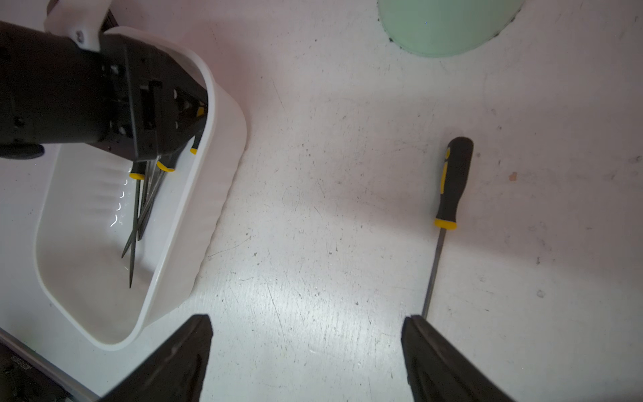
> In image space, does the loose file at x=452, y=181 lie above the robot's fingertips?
Yes.
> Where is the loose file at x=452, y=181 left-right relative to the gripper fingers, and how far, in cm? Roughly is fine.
Estimate: 10 centimeters right.
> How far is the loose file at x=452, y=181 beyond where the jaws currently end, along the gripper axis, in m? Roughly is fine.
About 0.09 meters along the axis.
